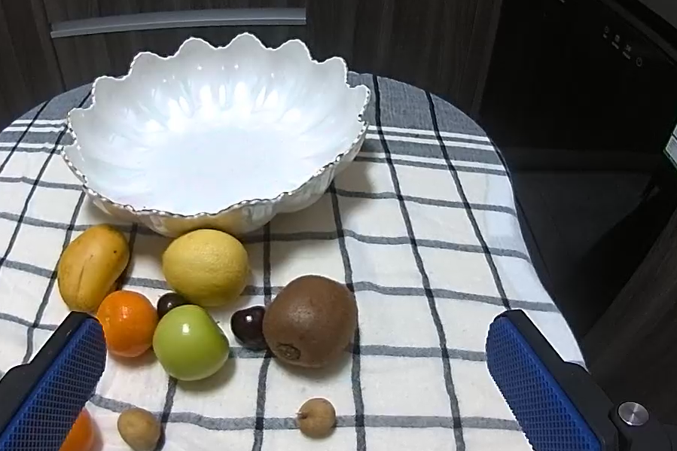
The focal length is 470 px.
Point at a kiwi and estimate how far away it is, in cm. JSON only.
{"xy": [311, 318], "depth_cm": 26.8}
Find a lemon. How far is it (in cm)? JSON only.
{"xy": [206, 266], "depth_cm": 30.0}
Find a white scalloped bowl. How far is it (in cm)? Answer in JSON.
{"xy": [227, 138], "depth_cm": 47.3}
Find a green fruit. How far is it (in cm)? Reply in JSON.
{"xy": [190, 345], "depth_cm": 26.0}
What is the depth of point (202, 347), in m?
0.26
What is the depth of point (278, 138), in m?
0.47
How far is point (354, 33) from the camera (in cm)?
92.8
